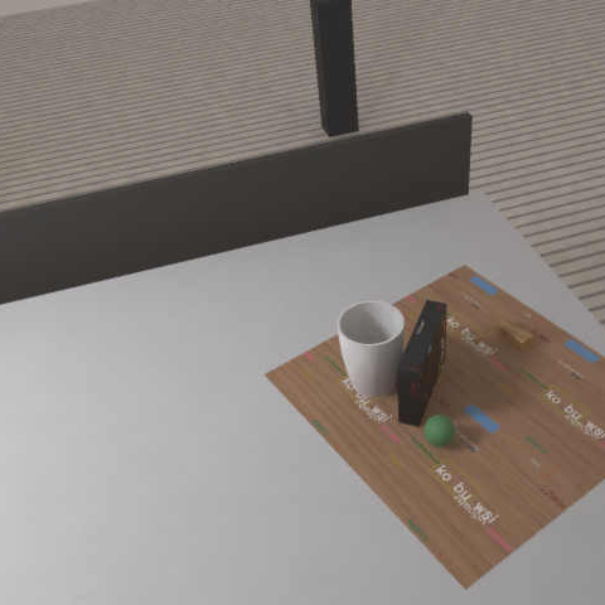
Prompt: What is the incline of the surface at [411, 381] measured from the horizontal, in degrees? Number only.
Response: 90

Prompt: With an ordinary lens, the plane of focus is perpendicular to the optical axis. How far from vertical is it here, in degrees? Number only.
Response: 40

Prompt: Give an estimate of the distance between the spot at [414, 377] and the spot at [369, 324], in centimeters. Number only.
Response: 13.7

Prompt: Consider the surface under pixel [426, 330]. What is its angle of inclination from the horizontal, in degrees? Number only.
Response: 1

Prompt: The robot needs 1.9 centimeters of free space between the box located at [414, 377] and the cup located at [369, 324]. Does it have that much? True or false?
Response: False

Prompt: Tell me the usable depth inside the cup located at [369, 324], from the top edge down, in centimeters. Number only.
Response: 10.8

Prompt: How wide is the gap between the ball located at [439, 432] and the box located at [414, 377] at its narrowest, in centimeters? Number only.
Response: 1.3

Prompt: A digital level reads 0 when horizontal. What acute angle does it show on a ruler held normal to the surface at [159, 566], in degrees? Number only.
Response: 90

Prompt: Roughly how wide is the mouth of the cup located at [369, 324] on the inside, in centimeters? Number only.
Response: 8.2

